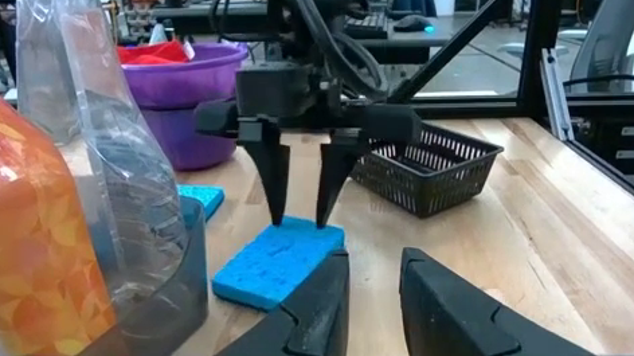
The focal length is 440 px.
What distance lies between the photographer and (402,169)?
0.413 metres

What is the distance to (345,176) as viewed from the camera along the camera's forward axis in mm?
345

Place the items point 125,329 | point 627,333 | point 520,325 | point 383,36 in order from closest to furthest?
point 520,325, point 125,329, point 627,333, point 383,36

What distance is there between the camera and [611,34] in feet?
5.481

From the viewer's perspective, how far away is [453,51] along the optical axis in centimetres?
66.9

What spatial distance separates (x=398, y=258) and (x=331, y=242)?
5.8 centimetres

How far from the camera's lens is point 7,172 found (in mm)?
196

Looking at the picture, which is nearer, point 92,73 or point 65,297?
point 65,297

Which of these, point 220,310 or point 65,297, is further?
point 220,310

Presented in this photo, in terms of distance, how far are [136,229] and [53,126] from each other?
0.230 feet

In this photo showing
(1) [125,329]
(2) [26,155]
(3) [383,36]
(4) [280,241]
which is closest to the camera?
(2) [26,155]

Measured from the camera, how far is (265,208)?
449mm

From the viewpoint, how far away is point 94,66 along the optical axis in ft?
0.799

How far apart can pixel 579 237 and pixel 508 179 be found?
0.128 m

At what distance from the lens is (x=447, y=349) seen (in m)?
0.072

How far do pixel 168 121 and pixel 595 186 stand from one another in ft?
1.578

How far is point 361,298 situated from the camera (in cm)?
31.4

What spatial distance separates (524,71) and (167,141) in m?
0.544

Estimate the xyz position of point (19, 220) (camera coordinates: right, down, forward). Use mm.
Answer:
(-132, 19, 197)

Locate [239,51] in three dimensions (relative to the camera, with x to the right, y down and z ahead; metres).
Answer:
(-0.097, -0.159, 0.560)

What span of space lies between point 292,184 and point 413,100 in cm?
32.7

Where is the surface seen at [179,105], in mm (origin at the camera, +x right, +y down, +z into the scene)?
(-153, -80, 494)

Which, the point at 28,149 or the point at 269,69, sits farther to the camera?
the point at 269,69
